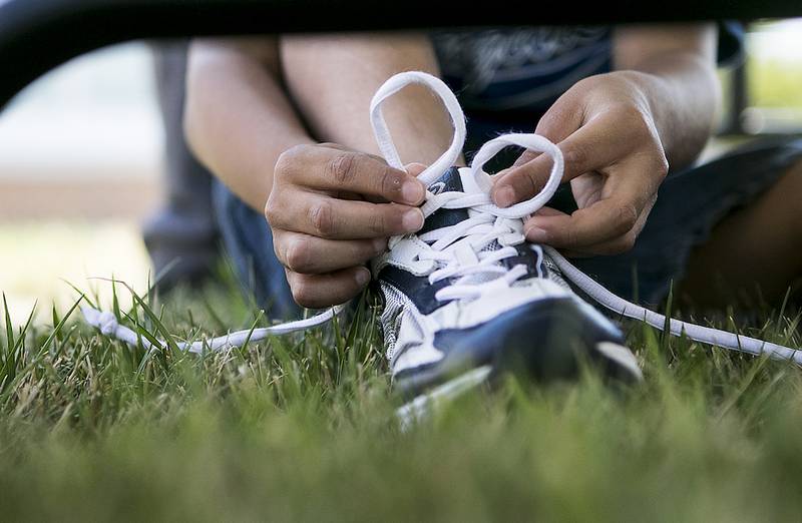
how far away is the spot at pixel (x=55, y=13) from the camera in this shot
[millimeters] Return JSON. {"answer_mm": 485}
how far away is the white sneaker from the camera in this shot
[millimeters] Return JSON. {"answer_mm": 551}
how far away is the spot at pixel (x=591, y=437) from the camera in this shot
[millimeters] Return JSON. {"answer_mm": 447}
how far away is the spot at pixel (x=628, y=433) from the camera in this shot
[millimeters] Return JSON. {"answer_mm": 462}
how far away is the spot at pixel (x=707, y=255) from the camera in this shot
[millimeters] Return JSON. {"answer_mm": 787}
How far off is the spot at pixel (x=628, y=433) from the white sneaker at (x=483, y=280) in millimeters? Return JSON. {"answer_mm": 110}
